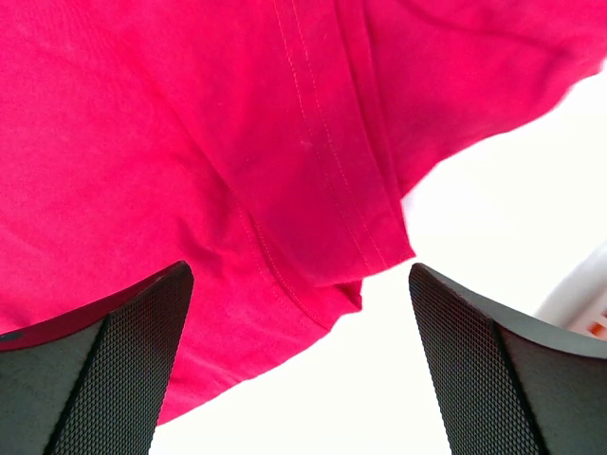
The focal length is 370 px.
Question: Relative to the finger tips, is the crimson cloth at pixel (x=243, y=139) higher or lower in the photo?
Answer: higher

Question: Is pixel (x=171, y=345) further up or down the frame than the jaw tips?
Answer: down

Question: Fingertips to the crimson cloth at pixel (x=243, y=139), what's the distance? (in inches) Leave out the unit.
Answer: 2.3

